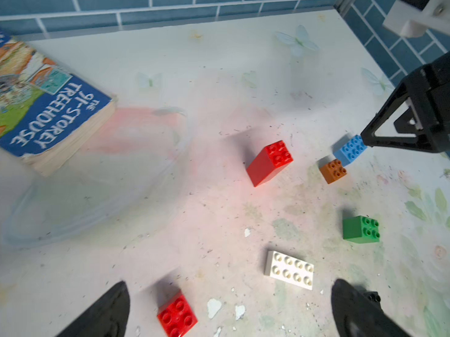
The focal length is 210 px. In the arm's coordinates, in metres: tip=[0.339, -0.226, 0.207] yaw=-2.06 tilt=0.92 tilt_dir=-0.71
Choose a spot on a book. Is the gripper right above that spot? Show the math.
Book: at (15, 97)
Where the gripper would land: (189, 271)
Error right in the picture ~ -0.234 m
Error up in the picture ~ 0.189 m
Picture right, in the arm's axes = (cos(yaw), sin(yaw)) = (cos(-2.06), sin(-2.06)) = (-0.470, -0.883)
Picture up, in the arm's axes = (-sin(yaw), cos(yaw)) = (0.883, -0.470)
Move = error right * picture right + error up * picture up = -0.234 * (-0.470, -0.883) + 0.189 * (0.883, -0.470) = (0.277, 0.118) m
Target = tip + move = (0.339, -0.226) + (0.277, 0.118) = (0.616, -0.108) m
Length of the move = sqrt(0.277**2 + 0.118**2) = 0.301 m
Lined up (within 0.02 m)? 0.301 >= 0.02, so no
